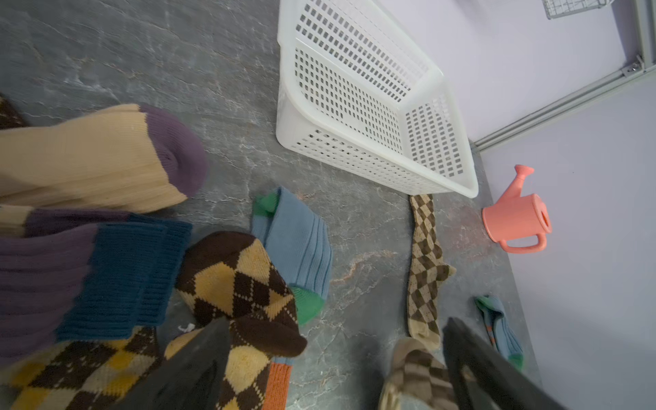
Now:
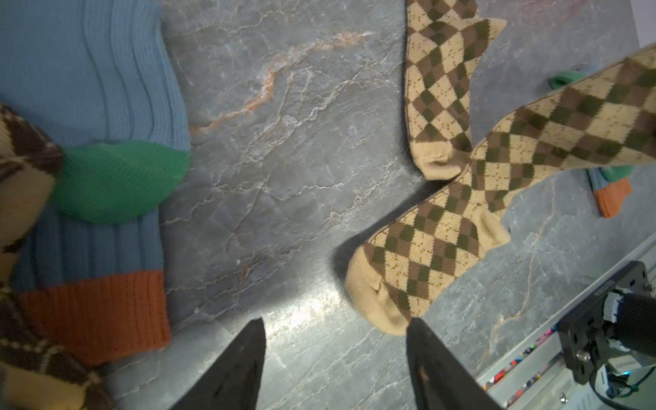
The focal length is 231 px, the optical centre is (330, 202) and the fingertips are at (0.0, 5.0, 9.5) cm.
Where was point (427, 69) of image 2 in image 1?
[420, 279]
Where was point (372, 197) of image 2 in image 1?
[388, 349]
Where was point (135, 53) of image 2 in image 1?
[323, 252]
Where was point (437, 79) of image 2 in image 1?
[423, 285]
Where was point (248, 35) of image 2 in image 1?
[350, 242]
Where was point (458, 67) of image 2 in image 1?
[433, 282]
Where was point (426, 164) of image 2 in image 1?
[414, 334]
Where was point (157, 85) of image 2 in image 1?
[325, 267]
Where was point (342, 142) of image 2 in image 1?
[379, 309]
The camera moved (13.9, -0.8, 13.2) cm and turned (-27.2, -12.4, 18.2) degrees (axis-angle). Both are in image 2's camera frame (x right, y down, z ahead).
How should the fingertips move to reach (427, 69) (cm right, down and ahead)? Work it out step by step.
In image 1: (420, 279)
Lens distortion: small
Corrected for the turn = (420, 279) rotated by (27.2, 12.4, -18.2) degrees = (486, 126)
Parallax in x = 486 − 427 = 59 px
Pixels from centre = 486 − 330 = 156 px
Depth = (focal length × move right − pixels from centre × move ahead) / parallax = (231 × 13.9 − 156 × 13.2) / 59 = (3210.9 − 2059.2) / 59 = 1151.7 / 59 = 19.5 cm
Right of the camera ≈ 8.2 cm
Down from the camera ≈ -10.5 cm
From the fingertips = (right, down, depth) − fingertips = (8.2, -10.5, 19.5) − (0.0, 5.0, 9.5) = (8.2, -15.5, 10.0) cm
Is that point where the fingertips would close? no
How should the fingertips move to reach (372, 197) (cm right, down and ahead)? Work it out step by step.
In image 1: (388, 349)
Lens distortion: small
Corrected for the turn = (388, 349) rotated by (27.2, 12.4, -18.2) degrees = (457, 201)
Parallax in x = 457 − 372 = 85 px
Pixels from centre = 457 − 330 = 127 px
Depth = (focal length × move right − pixels from centre × move ahead) / parallax = (231 × 13.9 − 127 × 13.2) / 85 = (3210.9 − 1676.4) / 85 = 1534.5 / 85 = 18.1 cm
Right of the camera = (x − centre x) × depth / focal length = (372 − 330) × 18.1 / 231 = 3.3 cm
Down from the camera = (y − centre y) × depth / focal length = (197 − 202) × 18.1 / 231 = -0.4 cm
From the fingertips = (right, down, depth) − fingertips = (3.3, -0.4, 18.1) − (0.0, 5.0, 9.5) = (3.3, -5.4, 8.6) cm
Is that point where the fingertips would close? no
